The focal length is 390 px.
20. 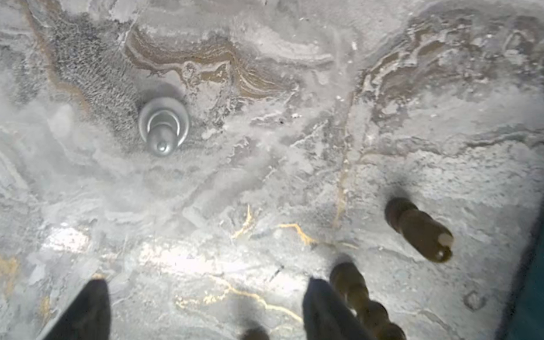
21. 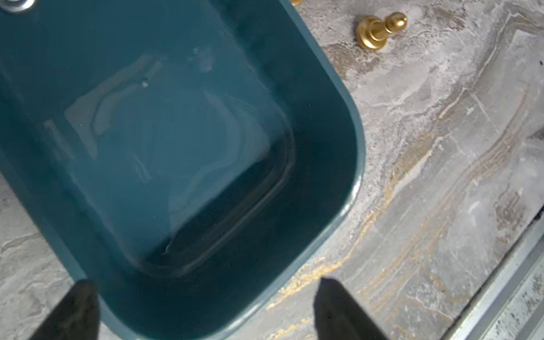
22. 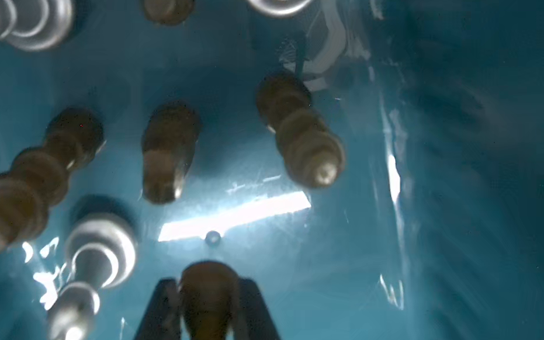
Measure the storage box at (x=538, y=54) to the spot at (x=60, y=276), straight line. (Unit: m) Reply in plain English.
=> Straight line: 0.15 meters.
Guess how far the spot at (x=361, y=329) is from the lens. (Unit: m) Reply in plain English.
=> Looks like 0.17 meters.
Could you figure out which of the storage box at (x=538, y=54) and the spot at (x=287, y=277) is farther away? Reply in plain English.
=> The spot at (x=287, y=277), I'd say.
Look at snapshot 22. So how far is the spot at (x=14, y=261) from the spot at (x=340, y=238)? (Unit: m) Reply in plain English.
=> Just about 0.11 meters.
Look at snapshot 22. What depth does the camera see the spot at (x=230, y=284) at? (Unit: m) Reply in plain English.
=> I'd say 0.10 meters.
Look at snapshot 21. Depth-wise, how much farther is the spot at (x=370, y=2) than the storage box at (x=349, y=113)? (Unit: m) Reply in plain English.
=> by 0.08 meters
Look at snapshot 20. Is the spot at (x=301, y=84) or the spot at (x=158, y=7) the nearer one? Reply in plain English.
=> The spot at (x=158, y=7), by the look of it.
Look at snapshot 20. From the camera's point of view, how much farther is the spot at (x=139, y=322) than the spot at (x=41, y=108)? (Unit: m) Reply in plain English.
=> Around 0.05 meters, I think.
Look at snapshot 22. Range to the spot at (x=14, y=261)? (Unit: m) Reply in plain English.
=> Around 0.13 meters.
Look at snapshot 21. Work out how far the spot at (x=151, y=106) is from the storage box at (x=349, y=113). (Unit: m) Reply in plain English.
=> Roughly 0.12 meters in a straight line.
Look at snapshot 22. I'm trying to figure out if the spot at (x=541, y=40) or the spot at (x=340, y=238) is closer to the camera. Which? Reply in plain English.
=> The spot at (x=541, y=40) sits closer.
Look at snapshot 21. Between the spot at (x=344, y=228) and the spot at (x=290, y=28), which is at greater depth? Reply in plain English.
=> The farther one is the spot at (x=344, y=228).
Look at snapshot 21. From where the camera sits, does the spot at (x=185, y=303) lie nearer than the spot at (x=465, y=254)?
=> yep
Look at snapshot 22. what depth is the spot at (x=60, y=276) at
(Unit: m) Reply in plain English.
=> 0.14 meters, roughly.
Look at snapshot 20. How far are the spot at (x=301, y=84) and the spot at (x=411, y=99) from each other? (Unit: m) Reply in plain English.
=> About 0.06 meters apart.
